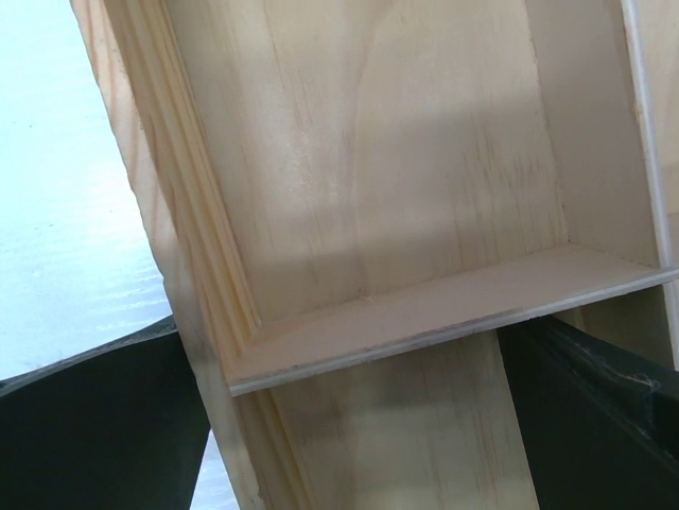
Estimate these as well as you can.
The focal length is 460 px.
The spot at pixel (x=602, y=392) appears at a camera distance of 0.08 metres.
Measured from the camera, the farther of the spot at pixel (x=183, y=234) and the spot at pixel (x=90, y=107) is the spot at pixel (x=90, y=107).
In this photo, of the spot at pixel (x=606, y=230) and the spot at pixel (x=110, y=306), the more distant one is the spot at pixel (x=110, y=306).
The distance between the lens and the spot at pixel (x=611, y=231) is 0.12 metres.
